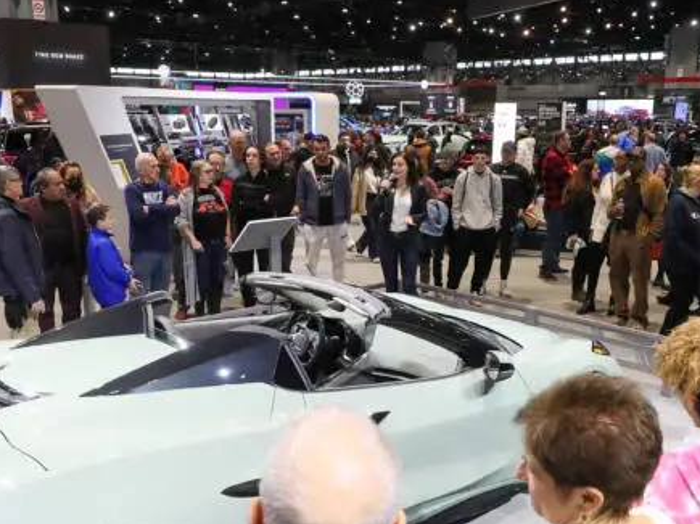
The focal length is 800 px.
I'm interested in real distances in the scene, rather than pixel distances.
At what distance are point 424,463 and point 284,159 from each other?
553 cm

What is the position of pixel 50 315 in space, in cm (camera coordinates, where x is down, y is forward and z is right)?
(43, 630, -224)

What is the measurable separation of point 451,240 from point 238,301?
89.9 inches

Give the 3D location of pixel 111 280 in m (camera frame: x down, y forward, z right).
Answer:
(0.14, 5.68, -1.61)

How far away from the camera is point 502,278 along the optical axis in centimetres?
852

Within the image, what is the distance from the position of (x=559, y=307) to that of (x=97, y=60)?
15328mm

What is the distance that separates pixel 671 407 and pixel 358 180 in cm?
883

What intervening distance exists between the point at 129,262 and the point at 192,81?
59.2 feet

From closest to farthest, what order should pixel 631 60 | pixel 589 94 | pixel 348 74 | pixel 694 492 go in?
pixel 694 492 < pixel 589 94 < pixel 631 60 < pixel 348 74

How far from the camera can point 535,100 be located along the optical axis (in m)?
41.2

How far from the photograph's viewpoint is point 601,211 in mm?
7615

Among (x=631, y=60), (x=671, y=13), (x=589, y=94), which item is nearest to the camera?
(x=671, y=13)

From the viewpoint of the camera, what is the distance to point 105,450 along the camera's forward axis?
7.88 ft

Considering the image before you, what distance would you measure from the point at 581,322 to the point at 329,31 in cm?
3962

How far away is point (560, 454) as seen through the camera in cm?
113

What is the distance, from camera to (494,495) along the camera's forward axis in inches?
134

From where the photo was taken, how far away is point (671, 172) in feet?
31.3

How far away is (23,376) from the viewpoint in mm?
2998

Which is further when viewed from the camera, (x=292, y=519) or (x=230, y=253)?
(x=230, y=253)

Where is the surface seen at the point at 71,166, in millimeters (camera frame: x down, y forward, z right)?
(-795, 7280, -2363)

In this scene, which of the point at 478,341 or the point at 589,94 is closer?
the point at 478,341

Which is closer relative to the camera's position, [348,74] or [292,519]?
[292,519]

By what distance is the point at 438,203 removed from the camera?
7.69 metres
